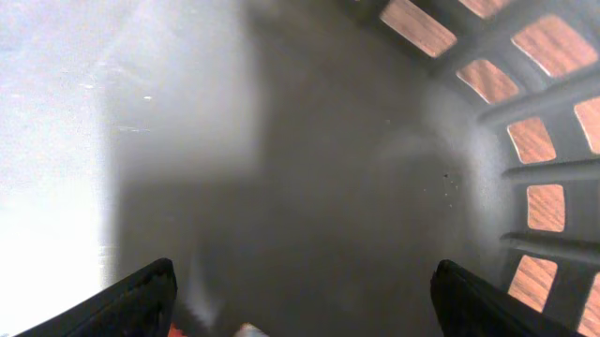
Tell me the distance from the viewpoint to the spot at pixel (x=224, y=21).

around 13.4 cm

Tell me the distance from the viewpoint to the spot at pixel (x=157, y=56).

around 12.7 cm

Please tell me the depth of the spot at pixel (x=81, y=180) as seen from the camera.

around 11.7 cm

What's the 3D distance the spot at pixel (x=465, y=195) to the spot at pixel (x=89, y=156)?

around 16.7 cm

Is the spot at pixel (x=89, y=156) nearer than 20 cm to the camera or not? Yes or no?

yes

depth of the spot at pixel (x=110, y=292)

around 7.1 cm

